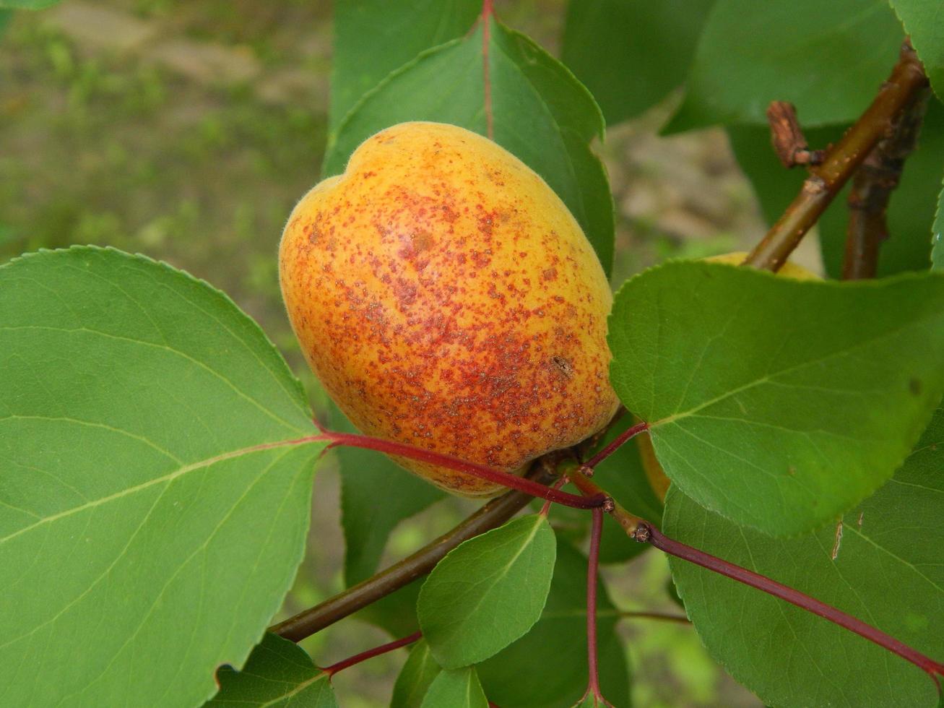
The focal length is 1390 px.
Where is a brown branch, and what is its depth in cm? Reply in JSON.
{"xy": [411, 563], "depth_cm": 18.2}
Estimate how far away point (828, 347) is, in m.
0.145
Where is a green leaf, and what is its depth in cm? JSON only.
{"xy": [516, 117], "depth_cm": 21.4}
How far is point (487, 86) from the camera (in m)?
0.216
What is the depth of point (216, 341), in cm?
16.8
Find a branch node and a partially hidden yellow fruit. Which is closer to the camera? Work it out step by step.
Branch node: at (790, 137), depth ≈ 20.5 cm
Partially hidden yellow fruit: at (449, 301), depth ≈ 17.0 cm
Compare the depths: 17.0 < 20.5
Answer: partially hidden yellow fruit
